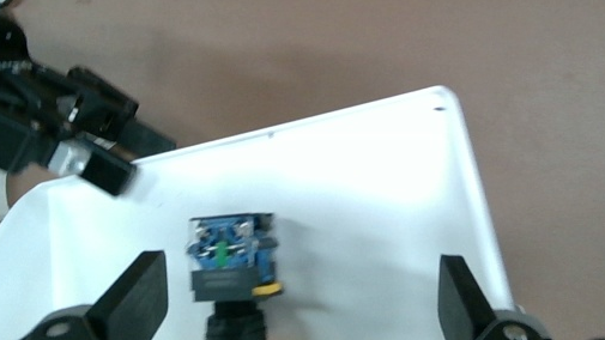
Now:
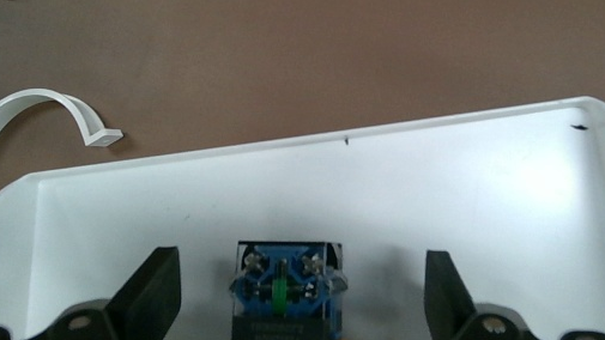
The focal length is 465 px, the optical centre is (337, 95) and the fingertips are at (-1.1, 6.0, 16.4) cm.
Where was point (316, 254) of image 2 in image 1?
[245, 222]
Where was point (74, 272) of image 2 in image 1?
[85, 256]
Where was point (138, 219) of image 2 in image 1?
[125, 210]
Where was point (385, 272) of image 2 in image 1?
[306, 230]
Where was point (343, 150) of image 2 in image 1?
[268, 142]
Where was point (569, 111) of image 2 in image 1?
[432, 98]
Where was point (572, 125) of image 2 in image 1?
[435, 107]
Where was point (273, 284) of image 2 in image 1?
[216, 246]
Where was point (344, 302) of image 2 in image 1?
[277, 254]
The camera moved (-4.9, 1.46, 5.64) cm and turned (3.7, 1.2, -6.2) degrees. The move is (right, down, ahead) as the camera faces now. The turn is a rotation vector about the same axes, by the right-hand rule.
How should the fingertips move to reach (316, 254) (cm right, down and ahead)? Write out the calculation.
In image 1: (245, 222)
Lens distortion: small
With the camera's turn undone = (245, 222) rotated by (-3.7, -1.2, 6.2) degrees = (218, 244)
Disparity in x = 218 - 316 = -98 px
Pixels from centre = 218 - 337 = -119 px
Depth = (focal length · move right - pixels from centre · move ahead) / disparity = (465 · (-4.9) - (-119) · 5.64) / (-98) = (-2278.5 - (-671.16)) / (-98) = -1607.34 / (-98) = 16.4 cm
Right of the camera = (x - centre x) · depth / focal length = (316 - 337) · 16.4 / 465 = -0.7 cm
Down from the camera = (y - centre y) · depth / focal length = (254 - 95) · 16.4 / 465 = 5.6 cm
From the fingertips = (right, down, depth) - fingertips = (-0.7, 5.6, 16.4) - (-1.1, 6.0, 16.4) = (0.4, -0.4, 0.0) cm
Between the fingers? yes
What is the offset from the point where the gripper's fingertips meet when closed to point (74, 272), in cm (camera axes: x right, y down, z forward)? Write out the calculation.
In image 1: (85, 256)
Lens distortion: small, but the parallax is too slight for a reliable depth
Depth by eye ≈ 21.8 cm
Right of the camera ≈ -12.5 cm
Down from the camera ≈ 8.4 cm
From the fingertips = (right, down, depth) - fingertips = (-12.5, 8.4, 21.8) - (-1.1, 6.0, 16.4) = (-11.4, 2.4, 5.4) cm
Between the fingers? no
